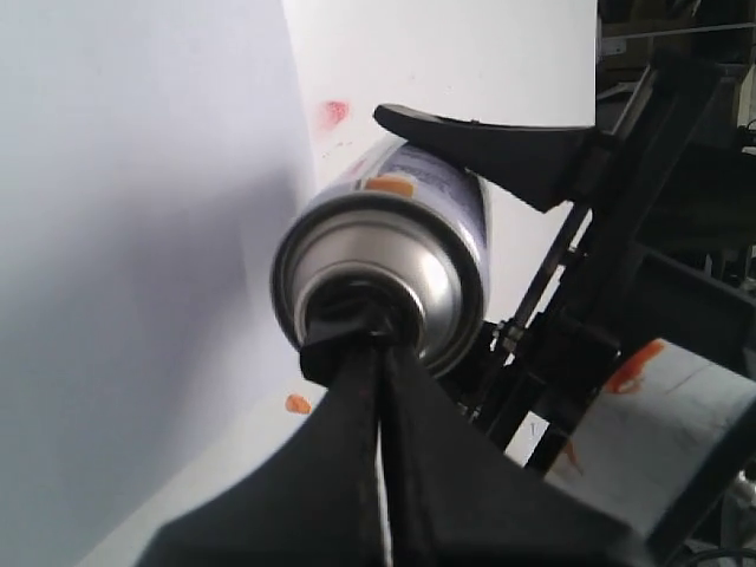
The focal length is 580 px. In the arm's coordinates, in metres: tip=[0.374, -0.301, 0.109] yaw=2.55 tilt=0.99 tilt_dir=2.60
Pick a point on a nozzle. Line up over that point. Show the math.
Nozzle: at (352, 317)
Where the gripper would land: (39, 287)
Gap right in the picture ~ 0.003 m
Gap up in the picture ~ 0.017 m, after correcting for the viewing angle (in raw pixels, the point is below the landing spot)
Picture right, in the arm's axes = (cos(yaw), sin(yaw)) = (cos(2.55), sin(2.55)) = (-0.830, 0.558)
Picture up, in the arm's axes = (-sin(yaw), cos(yaw)) = (-0.558, -0.830)
Move = gap right * picture right + gap up * picture up = 0.003 * (-0.830, 0.558) + 0.017 * (-0.558, -0.830) = (-0.012, -0.012) m
New position = tip + move = (0.374, -0.301) + (-0.012, -0.012) = (0.362, -0.313) m
Length of the move = sqrt((-0.012)**2 + (-0.012)**2) = 0.017 m
Lined up before the move (within 0.02 m)? 0.017 < 0.02, so yes
